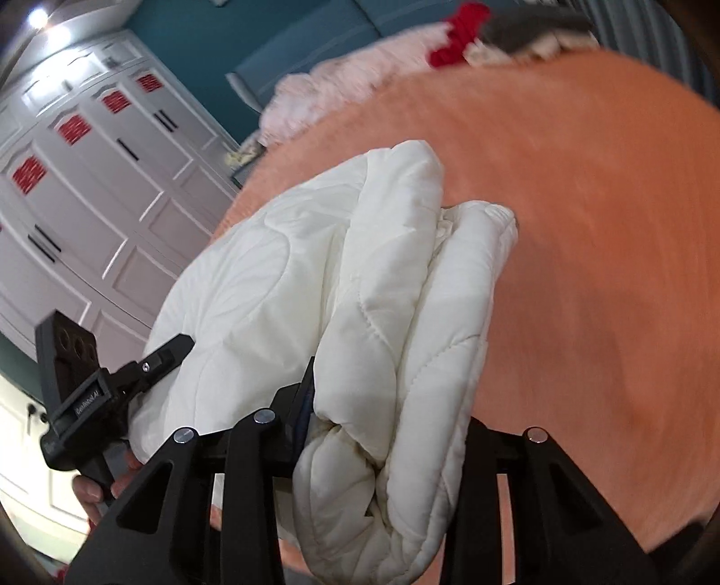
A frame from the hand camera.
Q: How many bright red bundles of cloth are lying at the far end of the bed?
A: One
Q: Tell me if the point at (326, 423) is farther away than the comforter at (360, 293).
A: No
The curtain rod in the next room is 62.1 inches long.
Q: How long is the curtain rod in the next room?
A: The curtain rod in the next room is 62.1 inches long.
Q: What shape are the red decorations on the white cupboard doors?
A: They are roughly square.
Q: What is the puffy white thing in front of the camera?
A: Folded quilted fabric
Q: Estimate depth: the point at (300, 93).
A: Looks like 1.130 meters.
